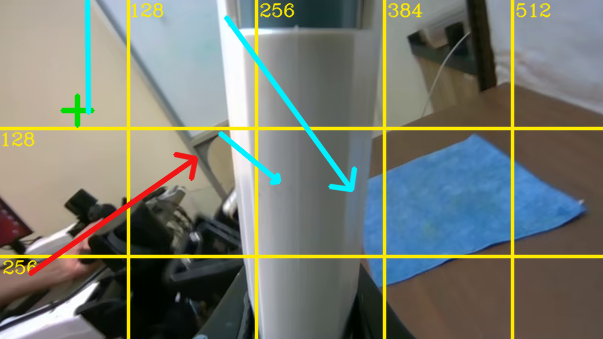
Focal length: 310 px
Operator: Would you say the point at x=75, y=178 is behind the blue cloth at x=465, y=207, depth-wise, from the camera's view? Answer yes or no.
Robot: Yes
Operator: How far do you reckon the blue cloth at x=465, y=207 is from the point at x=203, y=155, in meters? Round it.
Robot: About 1.3 metres
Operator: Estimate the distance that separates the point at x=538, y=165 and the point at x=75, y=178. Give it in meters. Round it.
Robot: About 2.0 metres
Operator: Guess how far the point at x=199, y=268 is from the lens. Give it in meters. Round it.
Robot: About 0.3 metres
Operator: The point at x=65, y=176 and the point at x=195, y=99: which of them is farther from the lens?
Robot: The point at x=65, y=176
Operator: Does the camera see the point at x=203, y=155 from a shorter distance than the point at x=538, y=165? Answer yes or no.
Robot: No
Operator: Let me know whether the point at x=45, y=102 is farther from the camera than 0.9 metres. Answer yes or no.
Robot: Yes
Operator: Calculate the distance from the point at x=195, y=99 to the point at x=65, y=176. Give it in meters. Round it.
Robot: About 0.9 metres
